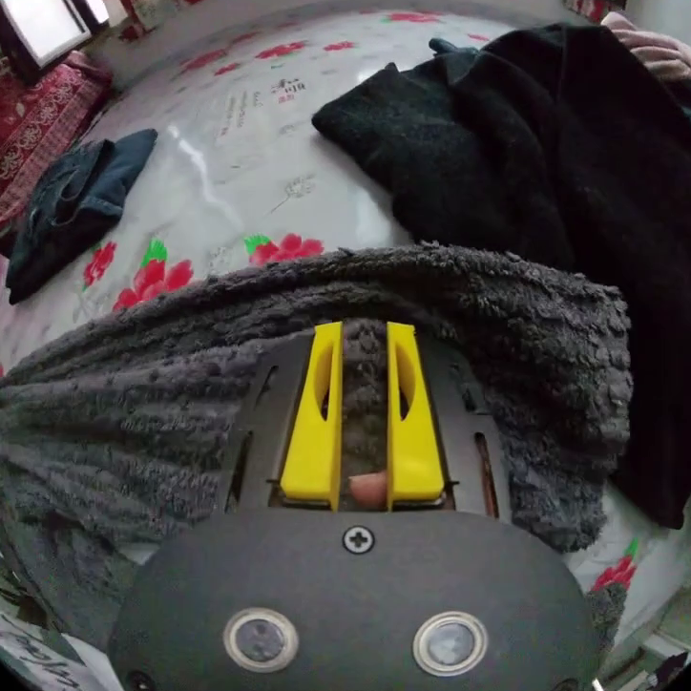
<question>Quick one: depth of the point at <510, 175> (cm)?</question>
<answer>about 22.5 centimetres</answer>
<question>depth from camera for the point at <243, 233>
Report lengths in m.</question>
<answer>about 0.305 metres</answer>
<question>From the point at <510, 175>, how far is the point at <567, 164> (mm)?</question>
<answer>about 75 millimetres</answer>
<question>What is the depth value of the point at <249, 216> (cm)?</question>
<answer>about 31.2 centimetres</answer>
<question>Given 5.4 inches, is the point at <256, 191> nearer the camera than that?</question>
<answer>nope</answer>
